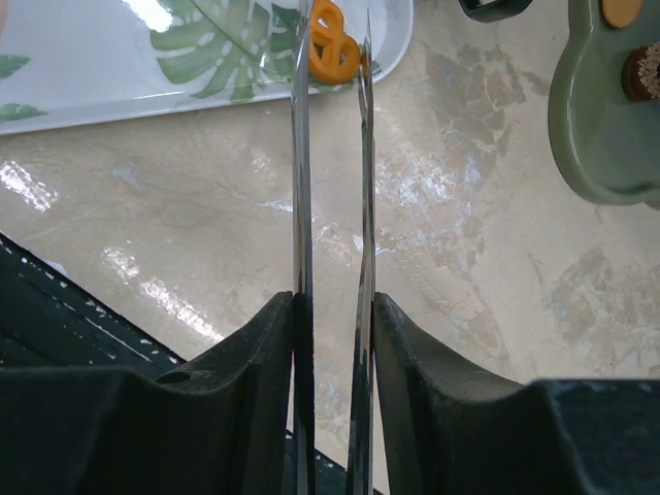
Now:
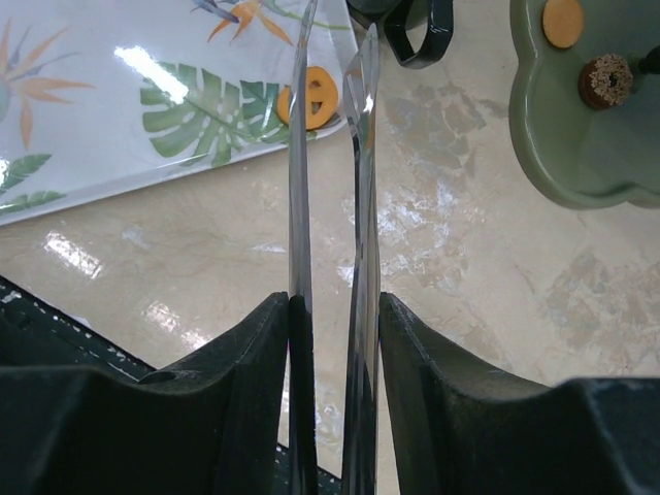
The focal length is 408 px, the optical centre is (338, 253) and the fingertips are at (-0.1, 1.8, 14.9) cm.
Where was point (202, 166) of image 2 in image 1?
[218, 101]
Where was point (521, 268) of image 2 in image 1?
[533, 258]
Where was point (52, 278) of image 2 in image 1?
[22, 213]
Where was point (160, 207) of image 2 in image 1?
[161, 143]
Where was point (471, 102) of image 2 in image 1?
[515, 73]
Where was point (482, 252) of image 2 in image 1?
[499, 236]
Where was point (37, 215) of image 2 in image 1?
[9, 132]
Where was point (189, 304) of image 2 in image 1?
[185, 260]
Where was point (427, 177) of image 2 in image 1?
[458, 149]
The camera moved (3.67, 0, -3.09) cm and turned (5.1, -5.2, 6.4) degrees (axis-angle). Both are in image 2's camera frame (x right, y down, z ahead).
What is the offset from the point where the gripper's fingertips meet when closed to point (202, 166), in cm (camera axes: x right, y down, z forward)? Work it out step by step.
Same point in image 1: (218, 101)
Lens distortion: small
With the camera's turn undone = (218, 101) rotated by (-5.1, 5.2, -6.4) degrees = (247, 156)
Parallax in x = 247 - 202 = 45 px
Pixels from centre = 247 - 338 = -91 px
Depth = (focal length · move right - pixels from centre · move ahead) / parallax = (408 · 3.67 - (-91) · (-3.09)) / 45 = (1497.36 - 281.19) / 45 = 1216.17 / 45 = 27.0 cm
Right of the camera = (x - centre x) · depth / focal length = (202 - 338) · 27.0 / 408 = -9.0 cm
Down from the camera = (y - centre y) · depth / focal length = (166 - 253) · 27.0 / 408 = -5.8 cm
From the fingertips = (right, down, depth) - fingertips = (-9.0, -5.8, 27.0) - (-0.1, 1.8, 14.9) = (-8.9, -7.6, 12.1) cm
Between the fingers? no
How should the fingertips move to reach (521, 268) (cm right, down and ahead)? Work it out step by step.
Same point in image 1: (533, 258)
Lens distortion: small
With the camera's turn undone = (533, 258) rotated by (-5.1, 5.2, -6.4) degrees = (583, 270)
Parallax in x = 583 - 521 = 62 px
Pixels from centre = 583 - 338 = 245 px
Depth = (focal length · move right - pixels from centre · move ahead) / parallax = (408 · 3.67 - 245 · (-3.09)) / 62 = (1497.36 - (-757.05)) / 62 = 2254.41 / 62 = 36.4 cm
Right of the camera = (x - centre x) · depth / focal length = (521 - 338) · 36.4 / 408 = 16.3 cm
Down from the camera = (y - centre y) · depth / focal length = (268 - 253) · 36.4 / 408 = 1.3 cm
From the fingertips = (right, down, depth) - fingertips = (16.3, 1.3, 36.4) - (-0.1, 1.8, 14.9) = (16.4, -0.5, 21.5) cm
Between the fingers? no
